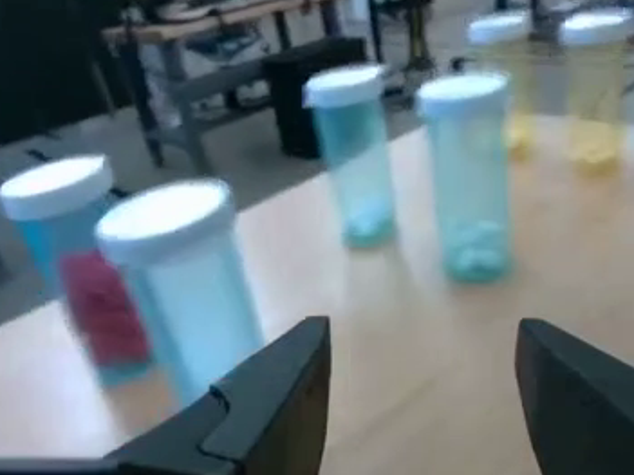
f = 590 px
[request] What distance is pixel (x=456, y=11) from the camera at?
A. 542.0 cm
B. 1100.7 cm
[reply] A
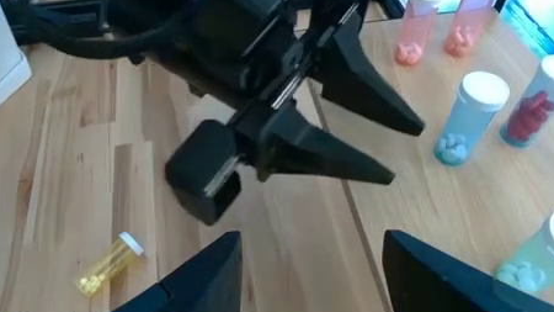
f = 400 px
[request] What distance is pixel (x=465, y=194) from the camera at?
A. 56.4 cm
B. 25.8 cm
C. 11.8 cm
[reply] B
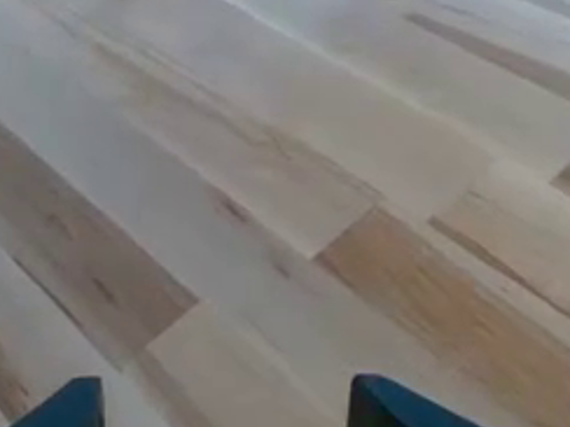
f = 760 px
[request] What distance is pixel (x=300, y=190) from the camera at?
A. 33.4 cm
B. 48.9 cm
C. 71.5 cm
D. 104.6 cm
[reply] A
